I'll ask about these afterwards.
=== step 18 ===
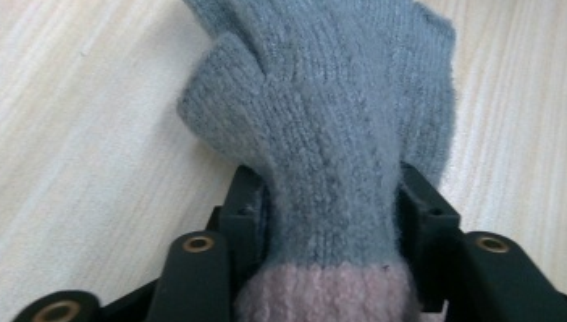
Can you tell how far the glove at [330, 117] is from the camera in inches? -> 3.1 inches
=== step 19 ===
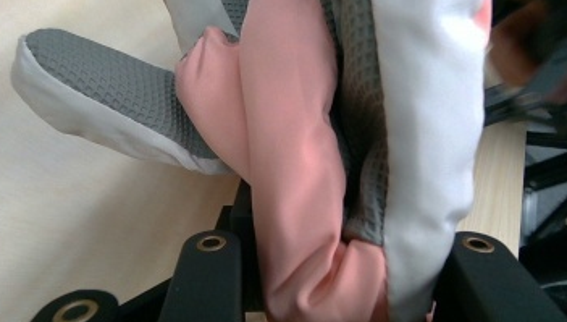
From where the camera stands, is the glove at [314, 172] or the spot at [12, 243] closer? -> the glove at [314, 172]
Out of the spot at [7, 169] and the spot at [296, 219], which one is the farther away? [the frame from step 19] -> the spot at [7, 169]
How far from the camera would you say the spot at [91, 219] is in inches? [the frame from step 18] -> 4.1 inches
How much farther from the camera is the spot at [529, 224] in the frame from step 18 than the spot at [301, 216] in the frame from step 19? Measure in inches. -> 2.3 inches
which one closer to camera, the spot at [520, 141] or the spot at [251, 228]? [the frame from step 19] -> the spot at [251, 228]
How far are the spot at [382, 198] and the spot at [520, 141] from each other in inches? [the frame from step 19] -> 11.2 inches
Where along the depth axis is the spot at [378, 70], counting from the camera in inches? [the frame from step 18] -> 3.6 inches
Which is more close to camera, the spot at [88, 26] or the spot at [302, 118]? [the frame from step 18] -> the spot at [302, 118]
